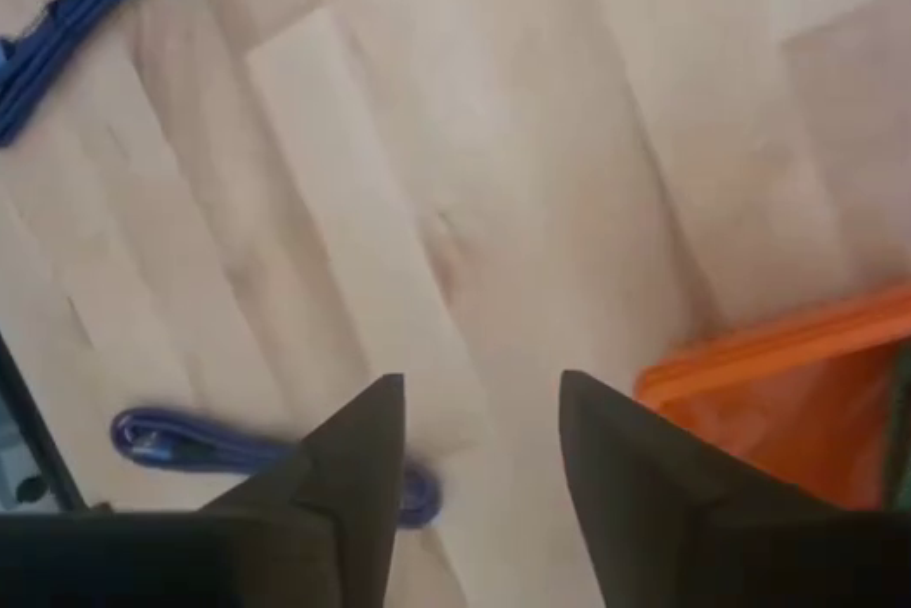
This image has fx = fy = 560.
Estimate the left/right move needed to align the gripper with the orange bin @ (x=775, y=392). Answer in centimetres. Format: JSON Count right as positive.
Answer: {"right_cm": 11.3}
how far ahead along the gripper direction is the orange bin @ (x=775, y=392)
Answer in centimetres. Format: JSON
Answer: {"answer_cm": 8.1}
